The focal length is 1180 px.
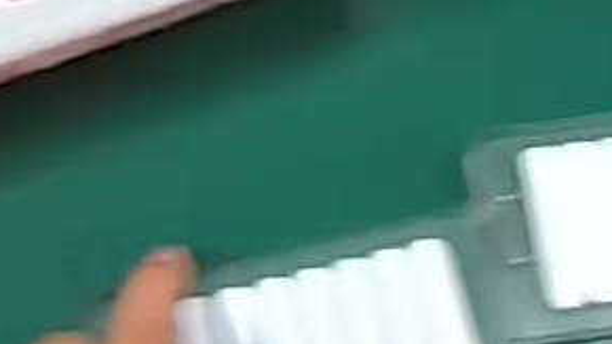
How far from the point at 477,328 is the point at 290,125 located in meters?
0.101

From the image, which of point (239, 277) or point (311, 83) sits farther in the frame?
point (311, 83)

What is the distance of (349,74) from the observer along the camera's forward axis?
1.344ft

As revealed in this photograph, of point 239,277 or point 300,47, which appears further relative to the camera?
point 300,47

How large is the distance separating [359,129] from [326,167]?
0.059 feet

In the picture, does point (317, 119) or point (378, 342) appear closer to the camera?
point (378, 342)

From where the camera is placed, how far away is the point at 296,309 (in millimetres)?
353

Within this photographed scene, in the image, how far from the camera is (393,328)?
0.351 metres

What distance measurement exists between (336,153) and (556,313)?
100mm

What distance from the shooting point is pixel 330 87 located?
16.05 inches

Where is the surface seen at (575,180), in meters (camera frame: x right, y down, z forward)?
(0.083, 0.003, 0.363)

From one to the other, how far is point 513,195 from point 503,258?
21mm

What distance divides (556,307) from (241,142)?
12.0 centimetres

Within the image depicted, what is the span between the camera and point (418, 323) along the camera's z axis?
0.351 meters

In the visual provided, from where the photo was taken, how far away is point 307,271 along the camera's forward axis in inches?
14.08

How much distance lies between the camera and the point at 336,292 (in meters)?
0.354

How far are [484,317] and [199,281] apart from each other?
8.6 cm

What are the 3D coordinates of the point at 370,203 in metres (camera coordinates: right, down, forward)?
(0.023, 0.011, 0.415)

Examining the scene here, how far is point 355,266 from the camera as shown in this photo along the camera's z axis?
1.175ft

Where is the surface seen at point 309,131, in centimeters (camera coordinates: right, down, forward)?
(0.1, -1.4, 40.7)

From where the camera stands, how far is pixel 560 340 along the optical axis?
34.9 centimetres
